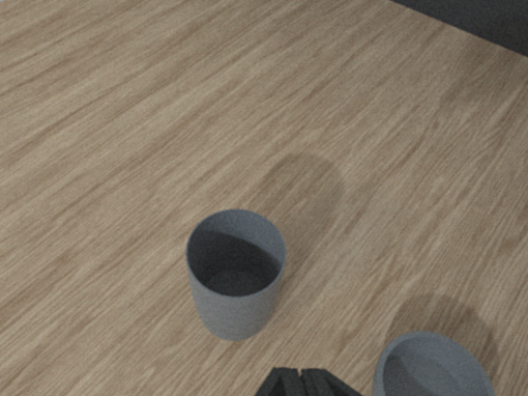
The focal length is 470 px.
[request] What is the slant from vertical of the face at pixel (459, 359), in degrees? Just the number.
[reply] 5
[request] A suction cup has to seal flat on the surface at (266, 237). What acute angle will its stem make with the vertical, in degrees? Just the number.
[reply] 89
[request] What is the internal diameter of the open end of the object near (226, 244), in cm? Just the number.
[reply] 6.9
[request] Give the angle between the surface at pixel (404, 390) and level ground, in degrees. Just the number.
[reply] 0
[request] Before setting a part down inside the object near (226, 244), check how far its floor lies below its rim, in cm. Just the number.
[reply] 8.9
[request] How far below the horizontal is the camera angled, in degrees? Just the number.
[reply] 54
